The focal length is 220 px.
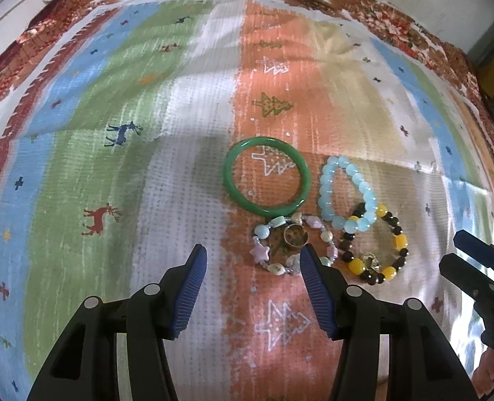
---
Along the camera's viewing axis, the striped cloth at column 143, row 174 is 16 centimetres out.
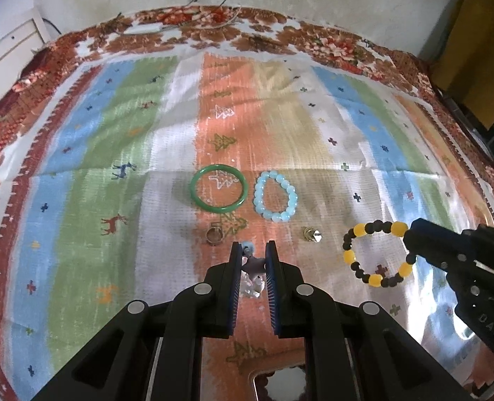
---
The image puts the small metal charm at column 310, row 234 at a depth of 26 centimetres.
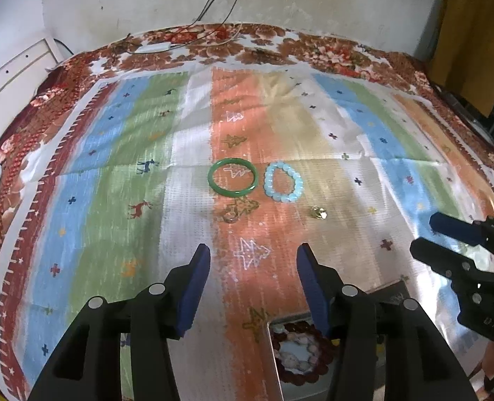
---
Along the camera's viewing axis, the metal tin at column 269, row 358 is 17 centimetres out.
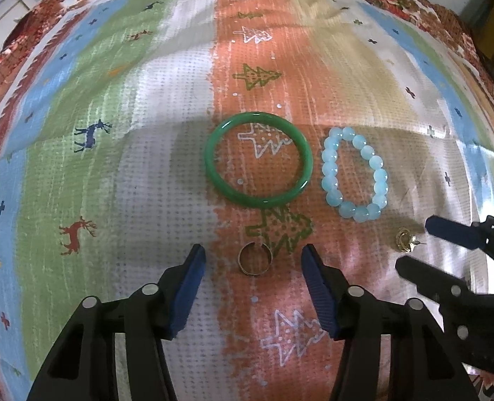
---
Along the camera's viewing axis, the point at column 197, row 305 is 11 centimetres out.
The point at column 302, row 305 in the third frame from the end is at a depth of 7 centimetres.
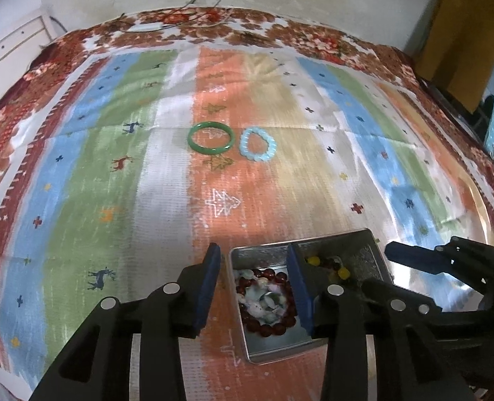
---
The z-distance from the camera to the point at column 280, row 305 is 20 centimetres.
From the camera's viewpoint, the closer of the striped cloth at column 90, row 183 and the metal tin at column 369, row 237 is the metal tin.
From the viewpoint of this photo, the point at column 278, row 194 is 28 centimetres away.
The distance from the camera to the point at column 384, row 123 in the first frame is 23 centimetres.
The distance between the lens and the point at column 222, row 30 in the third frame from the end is 70 centimetres.
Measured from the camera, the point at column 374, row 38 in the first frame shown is 37 centimetres away.
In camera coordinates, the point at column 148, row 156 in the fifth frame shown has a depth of 28 centimetres.
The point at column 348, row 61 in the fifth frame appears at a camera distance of 71 centimetres.
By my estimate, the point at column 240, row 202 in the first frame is 16 centimetres from the camera.
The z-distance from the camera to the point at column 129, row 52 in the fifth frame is 49 centimetres.
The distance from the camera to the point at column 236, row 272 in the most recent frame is 21 centimetres.
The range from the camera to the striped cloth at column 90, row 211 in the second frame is 22 centimetres.
